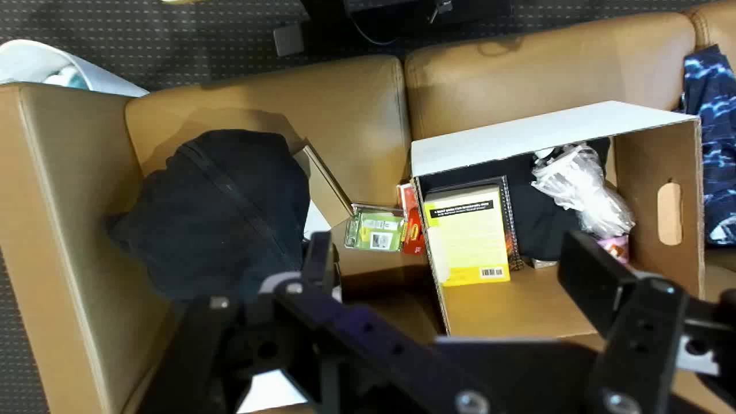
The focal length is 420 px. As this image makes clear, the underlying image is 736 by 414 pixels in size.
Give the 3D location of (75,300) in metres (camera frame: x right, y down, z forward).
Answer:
(-0.469, 0.147, 0.671)

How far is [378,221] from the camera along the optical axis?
0.862 metres

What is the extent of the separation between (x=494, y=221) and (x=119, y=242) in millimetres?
670

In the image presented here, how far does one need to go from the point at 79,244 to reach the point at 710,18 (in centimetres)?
118.5

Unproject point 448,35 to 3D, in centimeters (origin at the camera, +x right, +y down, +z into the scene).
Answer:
(19.9, -43.7, 106.5)

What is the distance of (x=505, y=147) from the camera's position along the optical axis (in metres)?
0.654

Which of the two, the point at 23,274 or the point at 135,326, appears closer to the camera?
the point at 23,274

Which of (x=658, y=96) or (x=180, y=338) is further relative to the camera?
(x=658, y=96)

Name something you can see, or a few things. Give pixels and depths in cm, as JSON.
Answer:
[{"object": "couch", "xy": [546, 64], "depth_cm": 81.3}, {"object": "dark blue cloth", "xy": [716, 146], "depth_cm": 80.2}]

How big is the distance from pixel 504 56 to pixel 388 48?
0.346 meters

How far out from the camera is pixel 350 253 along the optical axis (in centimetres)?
90.4

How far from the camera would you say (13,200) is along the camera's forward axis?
2.114ft

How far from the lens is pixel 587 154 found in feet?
2.552

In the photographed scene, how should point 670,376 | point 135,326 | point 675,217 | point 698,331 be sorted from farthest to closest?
1. point 135,326
2. point 675,217
3. point 698,331
4. point 670,376

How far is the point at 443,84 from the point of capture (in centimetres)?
83.5

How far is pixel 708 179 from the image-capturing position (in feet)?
2.682

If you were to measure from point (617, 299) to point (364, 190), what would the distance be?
757 millimetres

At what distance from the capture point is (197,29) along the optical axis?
3.674ft
